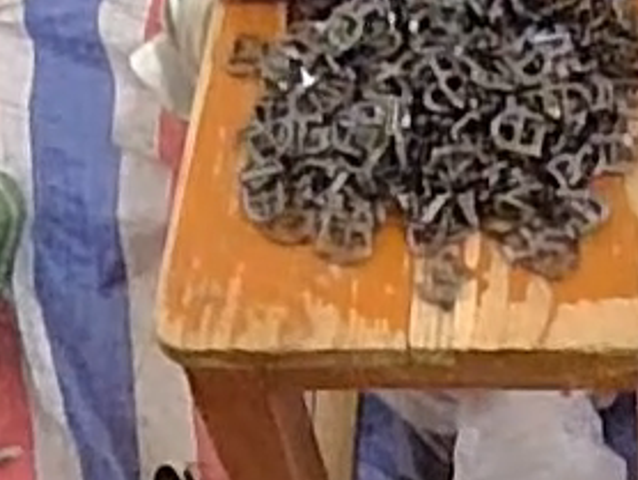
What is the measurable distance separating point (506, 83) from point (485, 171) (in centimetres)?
4.3

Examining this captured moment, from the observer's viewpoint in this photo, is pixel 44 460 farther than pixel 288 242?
Yes

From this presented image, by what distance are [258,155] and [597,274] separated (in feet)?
0.484

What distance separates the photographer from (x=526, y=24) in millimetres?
582

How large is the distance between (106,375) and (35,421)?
57mm

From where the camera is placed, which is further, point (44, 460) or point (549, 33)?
point (44, 460)

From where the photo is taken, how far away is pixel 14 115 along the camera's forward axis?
1.073 meters

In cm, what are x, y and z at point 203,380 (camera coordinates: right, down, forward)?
(-4.7, 5.7, 57.5)

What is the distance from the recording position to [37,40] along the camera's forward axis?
3.966 ft

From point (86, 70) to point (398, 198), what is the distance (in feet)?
2.274

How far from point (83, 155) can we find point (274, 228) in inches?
21.10

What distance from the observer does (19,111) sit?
1077 mm

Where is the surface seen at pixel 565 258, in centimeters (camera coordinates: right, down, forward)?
(9.5, 0.7, 52.7)

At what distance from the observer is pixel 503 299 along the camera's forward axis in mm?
522

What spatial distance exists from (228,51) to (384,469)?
0.377 meters

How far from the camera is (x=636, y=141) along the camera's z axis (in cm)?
55.2

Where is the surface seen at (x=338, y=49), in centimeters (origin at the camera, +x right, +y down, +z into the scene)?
(0.9, -8.2, 59.6)

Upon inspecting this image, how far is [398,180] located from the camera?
1.792 feet

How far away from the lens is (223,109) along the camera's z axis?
60.2 cm

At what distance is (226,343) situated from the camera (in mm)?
530
